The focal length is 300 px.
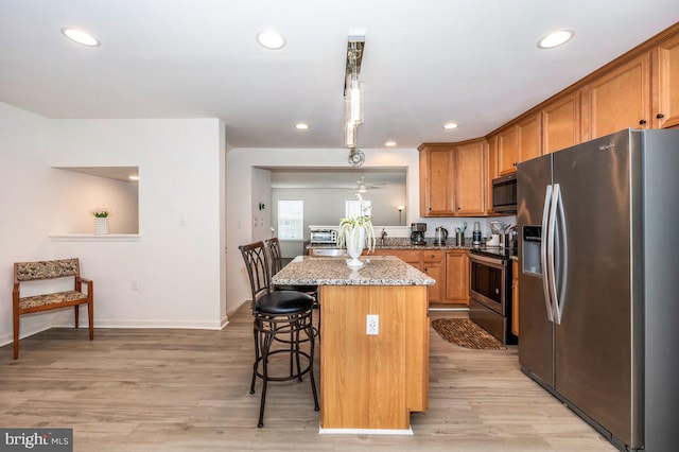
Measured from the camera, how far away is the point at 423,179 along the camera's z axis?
170 inches

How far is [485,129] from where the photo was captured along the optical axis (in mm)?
3621

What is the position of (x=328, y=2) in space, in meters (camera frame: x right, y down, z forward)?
(-0.06, -1.14, 1.50)

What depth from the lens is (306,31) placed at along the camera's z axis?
1.73 meters

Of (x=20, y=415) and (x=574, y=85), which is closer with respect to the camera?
(x=20, y=415)

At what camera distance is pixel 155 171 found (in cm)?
331

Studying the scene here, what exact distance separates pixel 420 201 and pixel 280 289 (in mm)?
2631

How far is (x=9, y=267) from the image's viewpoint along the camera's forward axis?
9.64 feet

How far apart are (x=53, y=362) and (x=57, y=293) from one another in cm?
86

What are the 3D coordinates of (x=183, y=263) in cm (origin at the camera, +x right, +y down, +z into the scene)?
(-176, 42, 333)

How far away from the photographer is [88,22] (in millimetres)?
1671

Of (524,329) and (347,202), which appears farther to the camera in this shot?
(347,202)

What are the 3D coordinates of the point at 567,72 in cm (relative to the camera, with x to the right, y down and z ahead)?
(171, -115, 221)

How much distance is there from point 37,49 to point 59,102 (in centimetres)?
114

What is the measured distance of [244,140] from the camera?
4051mm

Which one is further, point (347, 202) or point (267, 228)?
point (347, 202)

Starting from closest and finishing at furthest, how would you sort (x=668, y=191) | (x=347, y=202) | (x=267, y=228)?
(x=668, y=191), (x=267, y=228), (x=347, y=202)

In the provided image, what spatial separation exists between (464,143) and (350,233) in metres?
2.88

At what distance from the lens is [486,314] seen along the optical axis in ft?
10.8

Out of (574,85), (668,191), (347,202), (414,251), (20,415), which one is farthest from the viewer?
(347,202)

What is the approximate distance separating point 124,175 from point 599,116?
5.22 metres

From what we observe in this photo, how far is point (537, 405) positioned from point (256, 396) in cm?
189

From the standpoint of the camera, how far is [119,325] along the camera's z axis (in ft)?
11.0
